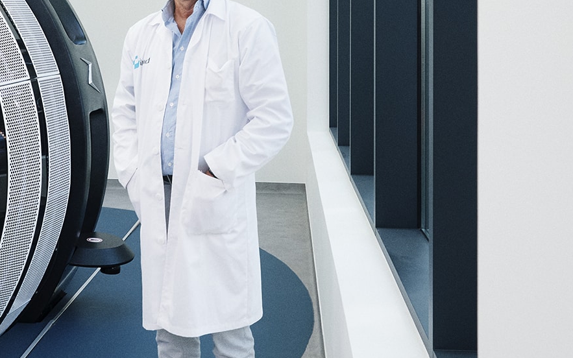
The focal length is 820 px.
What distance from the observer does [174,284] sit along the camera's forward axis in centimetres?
210

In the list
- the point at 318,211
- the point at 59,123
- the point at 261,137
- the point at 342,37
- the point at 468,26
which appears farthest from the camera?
the point at 342,37

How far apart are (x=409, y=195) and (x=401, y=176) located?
6 cm

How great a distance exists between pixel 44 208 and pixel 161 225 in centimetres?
74

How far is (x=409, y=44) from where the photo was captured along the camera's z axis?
251 cm

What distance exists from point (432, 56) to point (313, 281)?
9.46 feet

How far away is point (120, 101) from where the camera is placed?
91.8 inches

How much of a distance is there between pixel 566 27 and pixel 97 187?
3.05 meters

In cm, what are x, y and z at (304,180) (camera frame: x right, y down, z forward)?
(15, 2, 733)

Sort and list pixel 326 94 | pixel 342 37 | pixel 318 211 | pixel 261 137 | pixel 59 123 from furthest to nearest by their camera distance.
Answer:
1. pixel 326 94
2. pixel 342 37
3. pixel 318 211
4. pixel 59 123
5. pixel 261 137

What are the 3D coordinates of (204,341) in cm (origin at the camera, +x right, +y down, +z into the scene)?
(-35, 68, 341)

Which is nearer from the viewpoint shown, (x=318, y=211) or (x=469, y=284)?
(x=469, y=284)

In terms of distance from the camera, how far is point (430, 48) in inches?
56.9

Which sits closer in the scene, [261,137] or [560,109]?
[560,109]

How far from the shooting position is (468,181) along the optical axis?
4.71 ft

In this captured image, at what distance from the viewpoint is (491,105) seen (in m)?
0.67

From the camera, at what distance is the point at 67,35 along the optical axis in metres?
2.99

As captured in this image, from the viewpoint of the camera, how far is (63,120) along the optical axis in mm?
2808

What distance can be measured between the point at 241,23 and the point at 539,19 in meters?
1.68

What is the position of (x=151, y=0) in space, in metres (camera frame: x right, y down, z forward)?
(-1.21, -1.59, 7.28)

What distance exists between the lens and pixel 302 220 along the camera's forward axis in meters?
5.90

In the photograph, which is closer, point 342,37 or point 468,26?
point 468,26

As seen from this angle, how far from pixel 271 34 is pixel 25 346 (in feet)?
5.51
